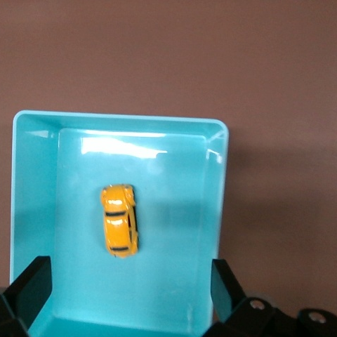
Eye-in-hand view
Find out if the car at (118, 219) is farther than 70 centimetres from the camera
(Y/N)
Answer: N
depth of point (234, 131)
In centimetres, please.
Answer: ~39.1 centimetres
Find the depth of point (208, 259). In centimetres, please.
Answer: ~34.0 centimetres
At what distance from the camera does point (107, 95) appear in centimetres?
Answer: ~39.5 centimetres
